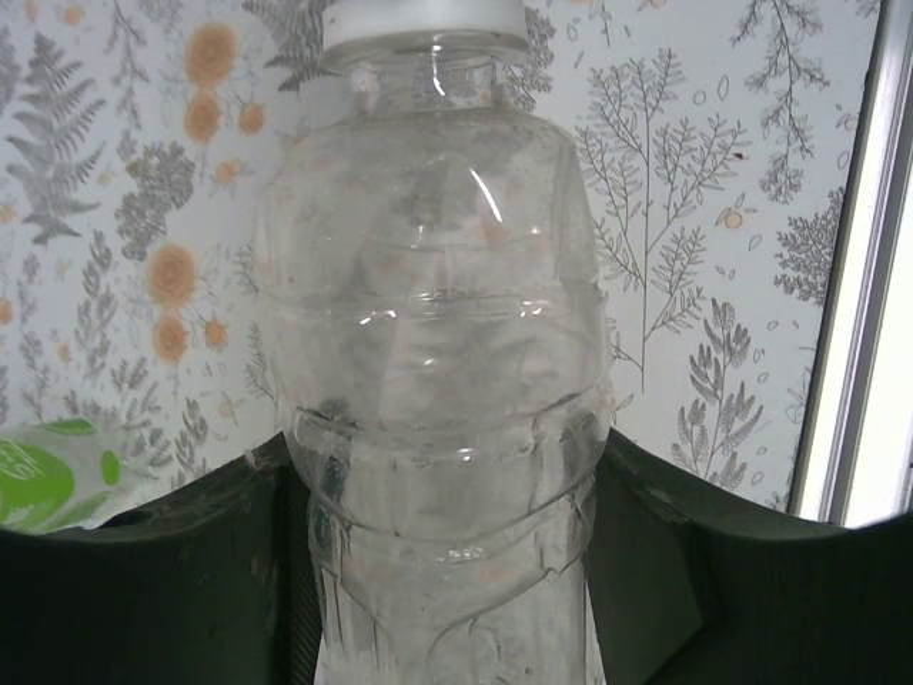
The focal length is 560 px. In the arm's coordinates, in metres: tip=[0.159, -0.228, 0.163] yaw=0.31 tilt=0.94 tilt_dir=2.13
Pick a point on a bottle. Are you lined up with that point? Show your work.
Bottle: at (432, 306)
Where the gripper would land if lowered straight down: (553, 386)
Error right in the picture ≈ 0.023 m (measured in the arm's xy plane; from this camera angle, the point appears left of the landing spot)
Error up in the picture ≈ 0.021 m
Picture right, in the arm's axes = (cos(yaw), sin(yaw)) = (cos(0.31), sin(0.31)) = (0.952, 0.305)
Picture up, in the arm's axes = (-sin(yaw), cos(yaw)) = (-0.305, 0.952)
Move = error right × picture right + error up × picture up = 0.023 × (0.952, 0.305) + 0.021 × (-0.305, 0.952) = (0.015, 0.027) m
New position = tip + move = (0.159, -0.228) + (0.015, 0.027) = (0.174, -0.201) m
Length of the move = √(0.015² + 0.027²) = 0.031 m
Lined up (within 0.02 m)? 0.031 ≥ 0.02, so no
